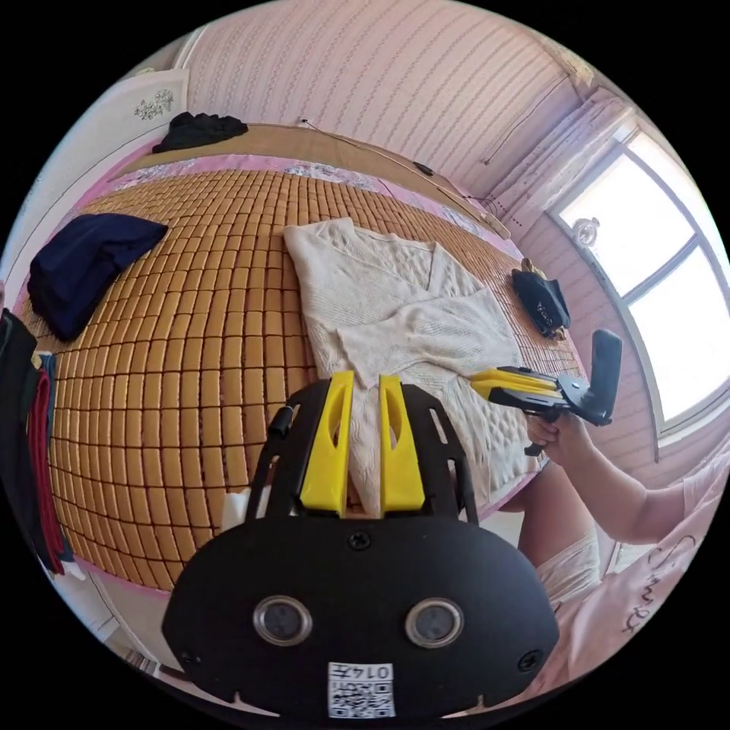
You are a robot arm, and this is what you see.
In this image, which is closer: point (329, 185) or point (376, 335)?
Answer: Point (376, 335), I think.
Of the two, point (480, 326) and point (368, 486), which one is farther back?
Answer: Probably point (480, 326).
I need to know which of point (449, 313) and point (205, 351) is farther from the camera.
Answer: Probably point (449, 313).
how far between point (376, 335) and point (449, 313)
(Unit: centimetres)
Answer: 20.1 centimeters or so.
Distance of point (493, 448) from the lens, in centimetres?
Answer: 32.0 centimeters.
